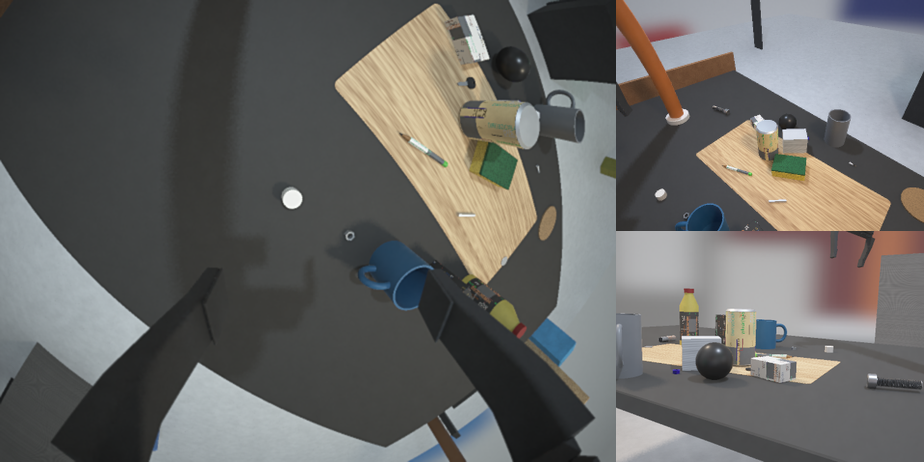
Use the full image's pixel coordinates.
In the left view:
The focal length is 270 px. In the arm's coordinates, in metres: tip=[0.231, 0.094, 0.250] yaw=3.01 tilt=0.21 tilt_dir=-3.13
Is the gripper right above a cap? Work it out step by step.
Cap: at (291, 197)
Going straight down, the gripper lands at: (271, 177)
Gap right in the picture ≈ 0.025 m
Gap up in the picture ≈ -0.024 m
Picture right, in the arm's axes = (cos(yaw), sin(yaw)) = (cos(3.01), sin(3.01)) = (-0.991, 0.131)
Picture up, in the arm's axes = (-sin(yaw), cos(yaw)) = (-0.131, -0.991)
Move = gap right * picture right + gap up * picture up = 0.025 * (-0.991, 0.131) + (-0.024) * (-0.131, -0.991) = (-0.022, 0.027) m
Target = tip + move = (0.231, 0.094) + (-0.022, 0.027) = (0.209, 0.121) m
Distance to move = sqrt((-0.022)^2 + 0.027^2) = 0.035 m
Lined up (within 0.02 m)? 0.035 >= 0.02, so no
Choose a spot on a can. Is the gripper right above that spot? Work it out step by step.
Can: at (501, 122)
Going straight down, the gripper lands at: (271, 177)
Gap right in the picture ≈ 0.293 m
Gap up in the picture ≈ 0.101 m
Picture right, in the arm's axes = (cos(yaw), sin(yaw)) = (cos(3.01), sin(3.01)) = (-0.991, 0.131)
Picture up, in the arm's axes = (-sin(yaw), cos(yaw)) = (-0.131, -0.991)
Move = gap right * picture right + gap up * picture up = 0.293 * (-0.991, 0.131) + 0.101 * (-0.131, -0.991) = (-0.304, -0.062) m
Target = tip + move = (0.231, 0.094) + (-0.304, -0.062) = (-0.073, 0.032) m
Distance to move = sqrt((-0.304)^2 + (-0.062)^2) = 0.310 m
Lined up (within 0.02 m)? 0.310 >= 0.02, so no
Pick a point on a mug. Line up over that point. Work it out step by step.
Mug: at (392, 270)
Going straight down, the gripper lands at: (271, 177)
Gap right in the picture ≈ 0.159 m
Gap up in the picture ≈ -0.119 m
Picture right, in the arm's axes = (cos(yaw), sin(yaw)) = (cos(3.01), sin(3.01)) = (-0.991, 0.131)
Picture up, in the arm's axes = (-sin(yaw), cos(yaw)) = (-0.131, -0.991)
Move = gap right * picture right + gap up * picture up = 0.159 * (-0.991, 0.131) + (-0.119) * (-0.131, -0.991) = (-0.142, 0.139) m
Target = tip + move = (0.231, 0.094) + (-0.142, 0.139) = (0.089, 0.233) m
Distance to move = sqrt((-0.142)^2 + 0.139^2) = 0.199 m
Lined up to begin with (within 0.02 m)? 0.199 >= 0.02, so no
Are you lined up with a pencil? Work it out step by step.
Pencil: at (425, 150)
Going straight down, the gripper lands at: (271, 177)
Gap right in the picture ≈ 0.224 m
Gap up in the picture ≈ 0.044 m
Picture right, in the arm's axes = (cos(yaw), sin(yaw)) = (cos(3.01), sin(3.01)) = (-0.991, 0.131)
Picture up, in the arm's axes = (-sin(yaw), cos(yaw)) = (-0.131, -0.991)
Move = gap right * picture right + gap up * picture up = 0.224 * (-0.991, 0.131) + 0.044 * (-0.131, -0.991) = (-0.228, -0.014) m
Target = tip + move = (0.231, 0.094) + (-0.228, -0.014) = (0.003, 0.080) m
Distance to move = sqrt((-0.228)^2 + (-0.014)^2) = 0.228 m
Lined up (within 0.02 m)? 0.228 >= 0.02, so no
